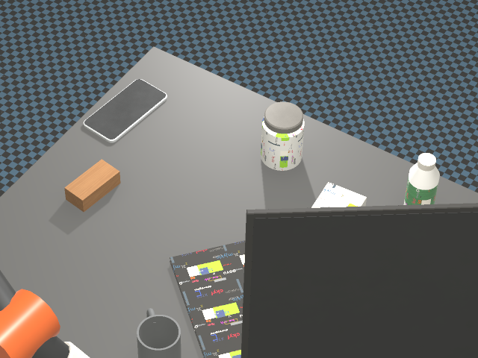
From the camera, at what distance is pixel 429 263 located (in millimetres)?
1792

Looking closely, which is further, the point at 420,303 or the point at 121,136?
the point at 121,136

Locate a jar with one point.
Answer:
[282, 136]

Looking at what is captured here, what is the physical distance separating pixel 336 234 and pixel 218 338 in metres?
0.46

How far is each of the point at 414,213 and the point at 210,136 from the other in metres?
0.79

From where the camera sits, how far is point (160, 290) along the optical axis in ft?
7.23

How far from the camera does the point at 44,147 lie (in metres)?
3.44

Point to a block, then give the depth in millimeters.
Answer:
[92, 185], 2315 millimeters

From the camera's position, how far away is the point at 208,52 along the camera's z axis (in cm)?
368.8

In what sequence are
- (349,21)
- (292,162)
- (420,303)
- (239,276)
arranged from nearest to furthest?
1. (420,303)
2. (239,276)
3. (292,162)
4. (349,21)

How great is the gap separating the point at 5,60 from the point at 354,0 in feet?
3.27

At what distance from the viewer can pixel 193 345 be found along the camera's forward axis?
83.88 inches

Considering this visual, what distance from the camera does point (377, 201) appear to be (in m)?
2.35

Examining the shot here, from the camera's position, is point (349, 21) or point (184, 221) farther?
point (349, 21)

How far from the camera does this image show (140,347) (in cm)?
202.4

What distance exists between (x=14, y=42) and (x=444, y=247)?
2.17 meters

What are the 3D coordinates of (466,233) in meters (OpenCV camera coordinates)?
(0.295, 0.071, 1.750)

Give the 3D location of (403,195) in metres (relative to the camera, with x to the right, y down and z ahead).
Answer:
(0.287, 0.029, 2.354)

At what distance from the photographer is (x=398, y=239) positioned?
1750 mm
